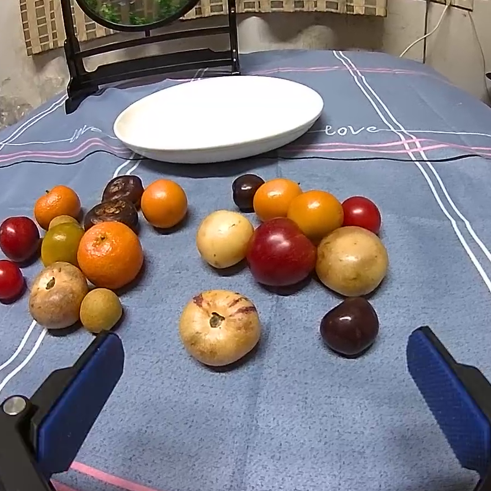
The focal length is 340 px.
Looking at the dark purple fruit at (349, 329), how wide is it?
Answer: Around 3.0 centimetres, I'd say.
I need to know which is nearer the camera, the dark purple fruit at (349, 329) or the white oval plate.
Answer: Pretty sure it's the dark purple fruit.
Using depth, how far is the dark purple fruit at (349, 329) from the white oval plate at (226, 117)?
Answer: 34.7 centimetres
